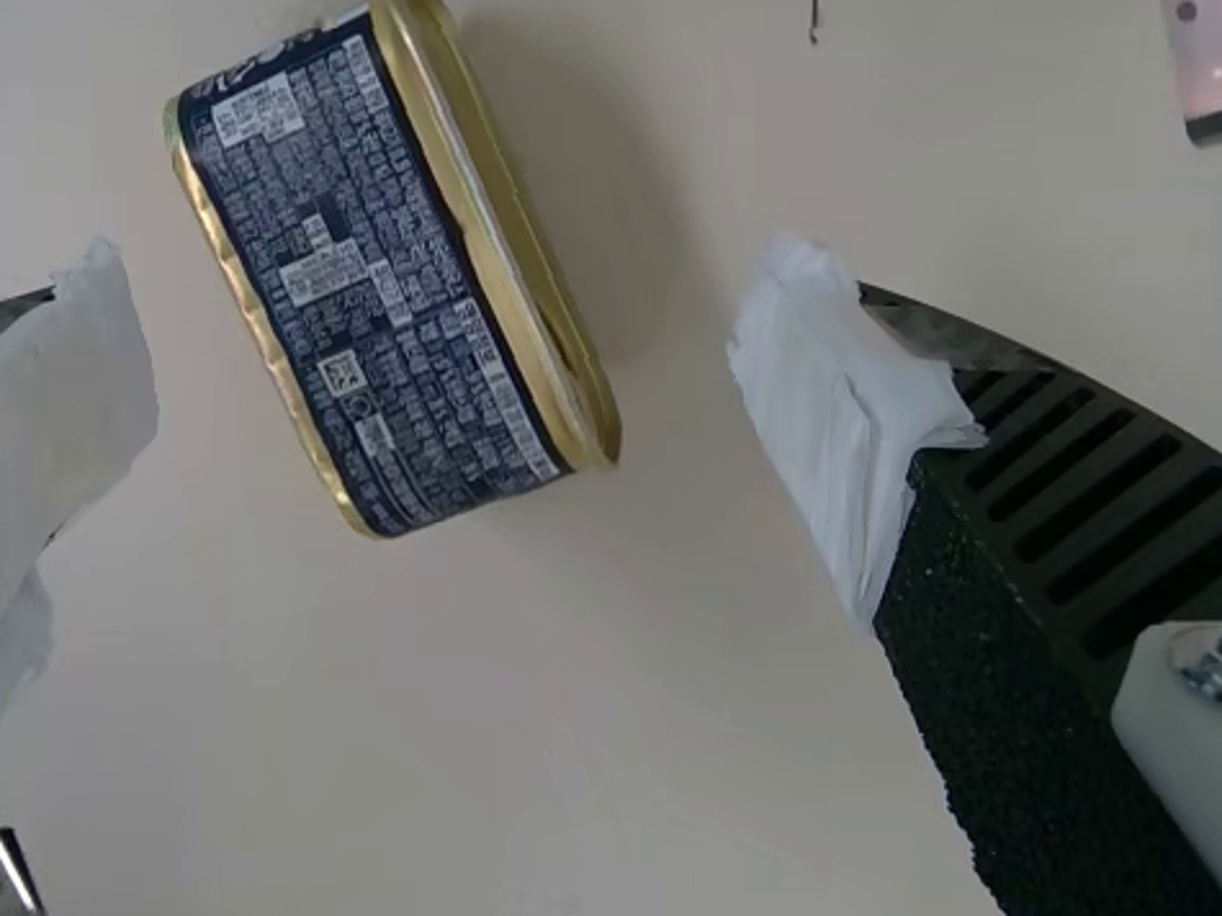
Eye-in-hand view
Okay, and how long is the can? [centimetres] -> The span of the can along its longest direction is 8.8 cm.
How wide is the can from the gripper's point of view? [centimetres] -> The estimated width of the can is 5.3 cm.
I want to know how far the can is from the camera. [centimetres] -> The z-distance from the camera to the can is 17.2 cm.
